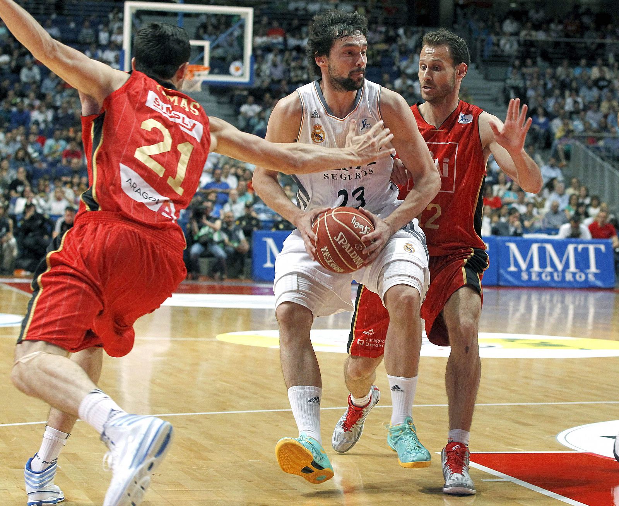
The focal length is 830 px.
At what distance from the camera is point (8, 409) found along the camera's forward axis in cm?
520

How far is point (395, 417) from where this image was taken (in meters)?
4.07

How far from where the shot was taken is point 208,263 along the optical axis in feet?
51.8

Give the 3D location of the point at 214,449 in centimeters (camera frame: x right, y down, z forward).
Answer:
(-50, 104, 439)

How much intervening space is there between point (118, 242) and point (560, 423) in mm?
3262

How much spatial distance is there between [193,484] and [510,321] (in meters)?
7.68

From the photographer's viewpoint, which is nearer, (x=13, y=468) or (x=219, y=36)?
(x=13, y=468)

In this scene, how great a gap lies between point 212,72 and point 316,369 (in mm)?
12800

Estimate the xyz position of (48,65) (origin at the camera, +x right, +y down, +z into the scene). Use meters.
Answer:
(-0.98, -0.70, 3.10)

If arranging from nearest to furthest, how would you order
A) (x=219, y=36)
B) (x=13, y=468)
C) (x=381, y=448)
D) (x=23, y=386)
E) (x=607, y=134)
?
(x=23, y=386) → (x=13, y=468) → (x=381, y=448) → (x=219, y=36) → (x=607, y=134)

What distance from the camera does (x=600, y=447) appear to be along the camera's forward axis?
15.1 feet

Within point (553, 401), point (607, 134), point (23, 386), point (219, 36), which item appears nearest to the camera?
point (23, 386)

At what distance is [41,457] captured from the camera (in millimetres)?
3498

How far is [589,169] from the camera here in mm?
20469

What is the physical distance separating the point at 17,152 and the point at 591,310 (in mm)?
12079

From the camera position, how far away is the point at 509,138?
423cm

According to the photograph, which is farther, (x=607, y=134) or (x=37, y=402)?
(x=607, y=134)

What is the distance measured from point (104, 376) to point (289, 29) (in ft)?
62.6

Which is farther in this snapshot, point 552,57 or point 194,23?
point 552,57

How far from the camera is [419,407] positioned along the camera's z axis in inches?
219

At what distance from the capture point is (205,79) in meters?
15.2

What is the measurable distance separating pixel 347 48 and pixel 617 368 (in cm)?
464

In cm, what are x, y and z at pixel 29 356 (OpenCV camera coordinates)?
(-101, 37, 297)
